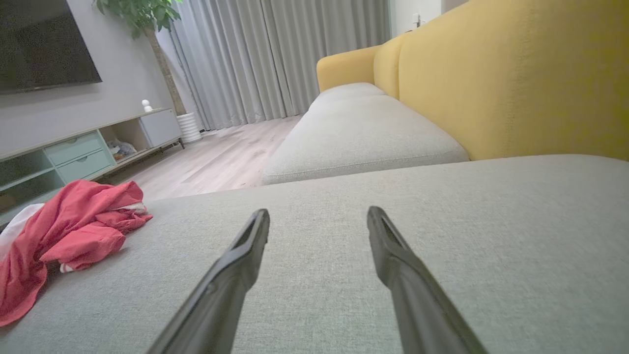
1. Estimate how far from the lens pixel (276, 263) is. A rough figure will do.
Maybe 26 cm.
2. Depth comparison between the low media cabinet at pixel (84, 148) and the garment at pixel (64, 230): which is farther?
The low media cabinet.
3. Please give distance of the garment at pixel (64, 230) from the low media cabinet at pixel (84, 148). A rough figure will do.
Straight line: 216 cm.
4. Which is the far one, pixel (293, 258) or pixel (144, 189)?
Pixel (144, 189), it's more distant.
5. Depth order question: does pixel (387, 12) come after pixel (51, 281) going away from the camera?
yep
